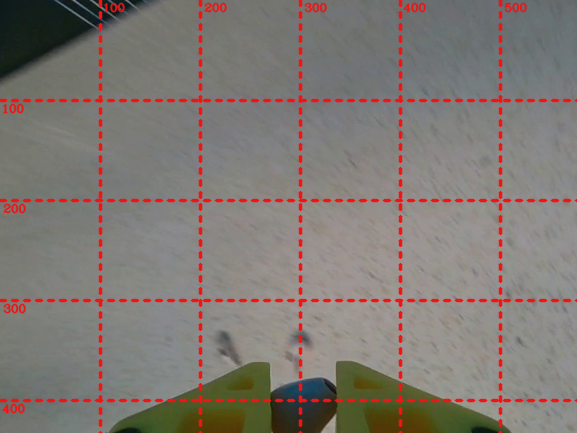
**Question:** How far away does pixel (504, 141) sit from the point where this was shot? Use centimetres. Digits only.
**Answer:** 29.3

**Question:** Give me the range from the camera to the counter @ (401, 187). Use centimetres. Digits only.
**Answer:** 32.4

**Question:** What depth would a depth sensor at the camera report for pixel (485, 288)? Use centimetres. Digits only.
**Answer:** 28.2

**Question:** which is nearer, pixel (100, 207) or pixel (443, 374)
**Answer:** pixel (443, 374)

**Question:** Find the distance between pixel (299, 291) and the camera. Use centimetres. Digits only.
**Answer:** 35.1

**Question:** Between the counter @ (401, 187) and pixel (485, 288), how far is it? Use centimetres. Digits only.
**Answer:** 9.8

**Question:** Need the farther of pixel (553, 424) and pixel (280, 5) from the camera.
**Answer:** pixel (280, 5)

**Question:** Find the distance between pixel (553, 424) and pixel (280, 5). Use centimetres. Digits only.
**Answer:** 41.9

